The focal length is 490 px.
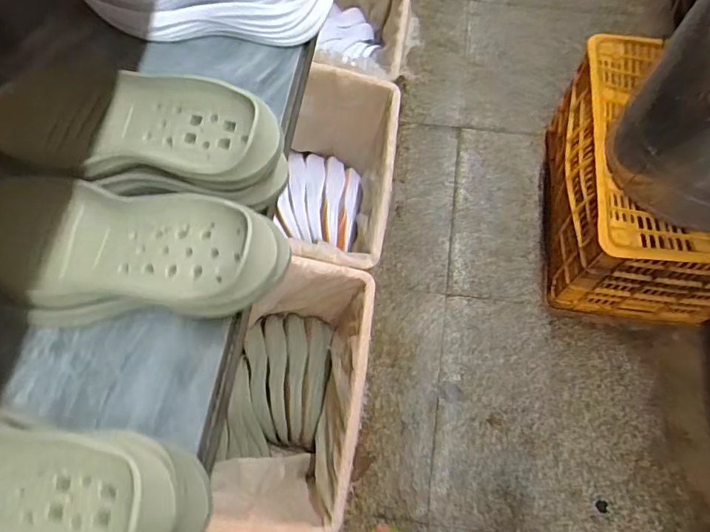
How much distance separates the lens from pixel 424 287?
1.473m

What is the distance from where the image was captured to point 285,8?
54.5cm

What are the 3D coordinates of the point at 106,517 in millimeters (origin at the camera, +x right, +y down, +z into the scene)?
(-161, 164, 331)

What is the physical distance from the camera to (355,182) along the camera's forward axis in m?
1.354

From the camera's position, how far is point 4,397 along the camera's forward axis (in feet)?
1.462

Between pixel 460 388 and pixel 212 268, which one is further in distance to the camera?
pixel 460 388

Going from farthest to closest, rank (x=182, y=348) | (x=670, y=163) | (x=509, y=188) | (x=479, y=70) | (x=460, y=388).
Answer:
(x=479, y=70) → (x=509, y=188) → (x=460, y=388) → (x=670, y=163) → (x=182, y=348)

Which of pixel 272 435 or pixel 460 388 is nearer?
pixel 272 435

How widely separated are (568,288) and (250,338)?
0.842m

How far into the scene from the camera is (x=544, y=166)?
161.6cm

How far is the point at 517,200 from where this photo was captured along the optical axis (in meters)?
1.577

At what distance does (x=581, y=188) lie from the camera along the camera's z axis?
1.196 metres

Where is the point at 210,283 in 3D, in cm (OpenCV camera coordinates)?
(-11.0, 1.3, 38.3)

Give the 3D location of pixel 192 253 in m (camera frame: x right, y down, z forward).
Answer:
(-0.129, -0.010, 0.400)

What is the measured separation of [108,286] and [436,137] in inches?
56.62

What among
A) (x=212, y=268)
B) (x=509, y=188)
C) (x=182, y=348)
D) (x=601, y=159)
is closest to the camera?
(x=212, y=268)

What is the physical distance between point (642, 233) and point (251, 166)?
3.263 ft

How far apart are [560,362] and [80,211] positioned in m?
1.286

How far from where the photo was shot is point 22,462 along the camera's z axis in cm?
35.9

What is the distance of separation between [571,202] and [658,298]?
349 millimetres

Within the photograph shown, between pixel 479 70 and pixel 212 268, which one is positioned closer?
pixel 212 268

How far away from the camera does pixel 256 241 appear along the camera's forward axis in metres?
0.379

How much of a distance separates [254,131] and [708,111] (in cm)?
87.4
